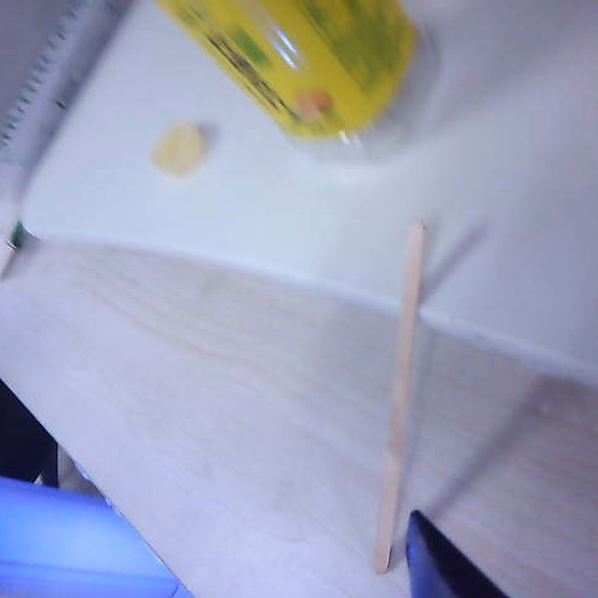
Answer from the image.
**I need the distance from the fingertips to the bottle. In cm, please. Leave out the unit.**
15.7

**Does the stick lie on the left-hand or right-hand side of the gripper?**
right

